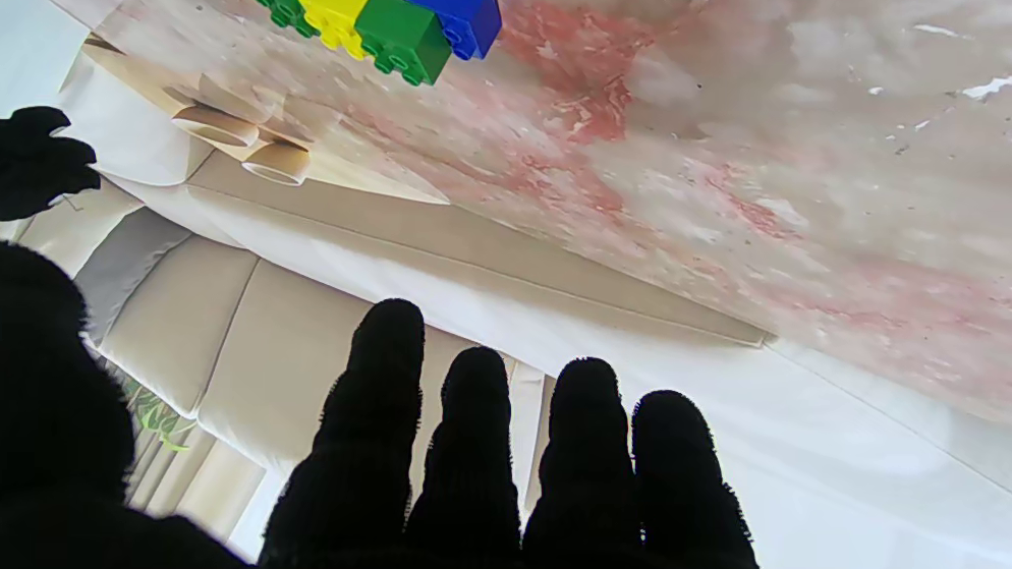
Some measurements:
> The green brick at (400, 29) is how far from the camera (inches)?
9.0 inches
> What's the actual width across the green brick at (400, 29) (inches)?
1.6 inches
